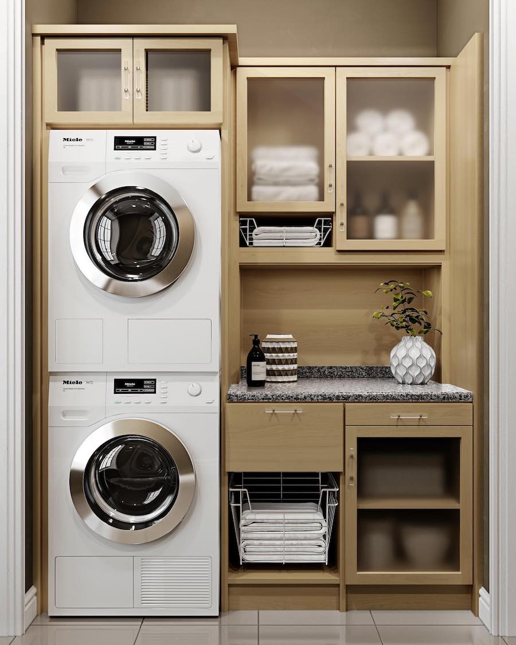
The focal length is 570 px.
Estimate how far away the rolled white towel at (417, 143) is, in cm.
252.5
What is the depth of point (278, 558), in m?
2.30
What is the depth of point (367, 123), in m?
2.53
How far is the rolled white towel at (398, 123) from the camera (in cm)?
252.7
